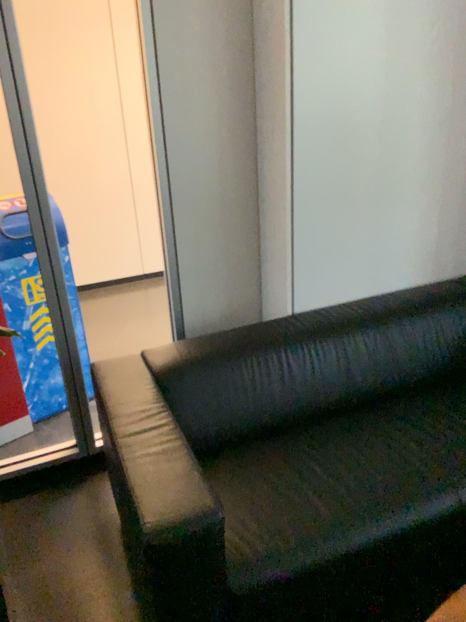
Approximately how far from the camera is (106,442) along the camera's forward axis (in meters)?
1.57

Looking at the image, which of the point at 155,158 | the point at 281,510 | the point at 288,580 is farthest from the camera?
the point at 155,158

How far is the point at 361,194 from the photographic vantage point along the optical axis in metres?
2.03

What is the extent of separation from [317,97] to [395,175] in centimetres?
47

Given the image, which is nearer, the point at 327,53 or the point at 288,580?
the point at 288,580

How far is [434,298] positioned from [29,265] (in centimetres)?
180

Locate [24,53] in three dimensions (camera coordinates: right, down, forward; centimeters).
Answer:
(-140, -169, 352)

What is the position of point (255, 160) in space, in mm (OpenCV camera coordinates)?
(92, -577, 2092)

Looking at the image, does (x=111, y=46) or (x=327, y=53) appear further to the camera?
(x=111, y=46)

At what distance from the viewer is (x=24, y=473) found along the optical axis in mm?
2170

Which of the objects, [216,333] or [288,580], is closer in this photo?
[288,580]

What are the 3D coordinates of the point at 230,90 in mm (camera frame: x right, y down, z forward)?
(-5, -802, 1950)

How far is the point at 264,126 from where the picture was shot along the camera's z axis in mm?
1938

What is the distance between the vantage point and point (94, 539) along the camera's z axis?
75.2 inches

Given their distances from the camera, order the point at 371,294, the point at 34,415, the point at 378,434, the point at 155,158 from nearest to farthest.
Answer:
the point at 378,434
the point at 155,158
the point at 371,294
the point at 34,415

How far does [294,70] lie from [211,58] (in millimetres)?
324

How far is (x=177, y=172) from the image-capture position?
197 cm

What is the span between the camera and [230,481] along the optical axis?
1.57 metres

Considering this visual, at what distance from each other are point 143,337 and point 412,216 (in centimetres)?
198

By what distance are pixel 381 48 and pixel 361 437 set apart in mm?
1356

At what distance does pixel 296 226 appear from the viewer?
1975 mm

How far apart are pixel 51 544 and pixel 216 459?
75cm

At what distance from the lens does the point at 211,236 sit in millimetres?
2123
